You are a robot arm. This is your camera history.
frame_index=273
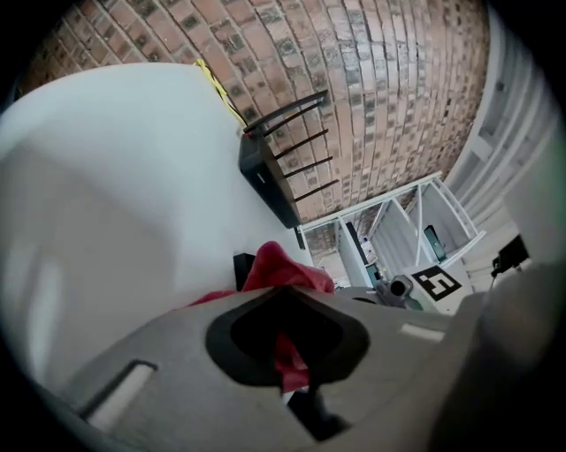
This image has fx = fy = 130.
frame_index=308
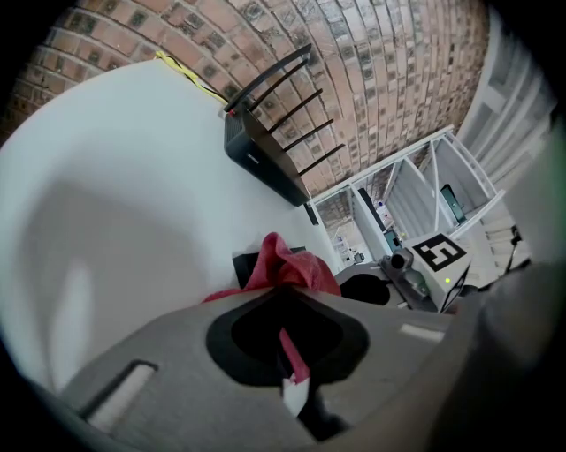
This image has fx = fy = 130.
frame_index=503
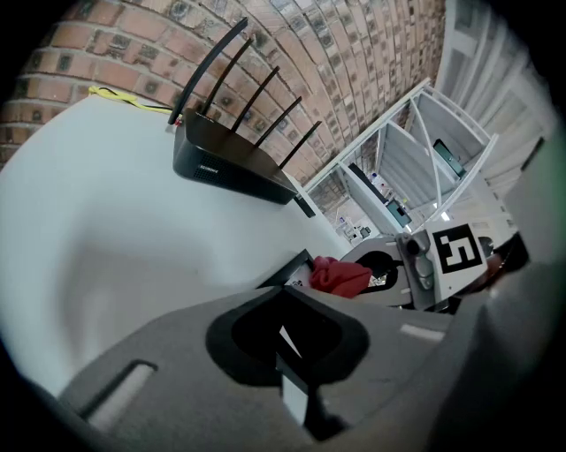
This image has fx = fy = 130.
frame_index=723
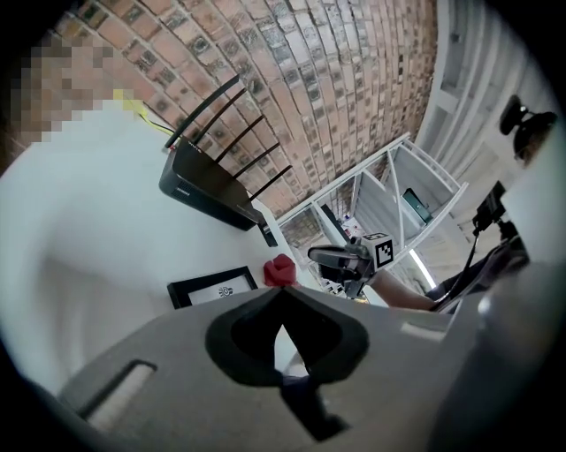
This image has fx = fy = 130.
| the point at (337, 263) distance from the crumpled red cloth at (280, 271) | 0.139 m |
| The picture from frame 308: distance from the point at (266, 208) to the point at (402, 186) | 1.240 m |
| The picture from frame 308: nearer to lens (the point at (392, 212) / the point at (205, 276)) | the point at (205, 276) |
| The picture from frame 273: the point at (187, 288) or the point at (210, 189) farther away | the point at (210, 189) |
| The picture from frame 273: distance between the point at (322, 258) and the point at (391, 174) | 1.390 m |
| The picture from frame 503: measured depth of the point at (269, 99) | 0.327 m |
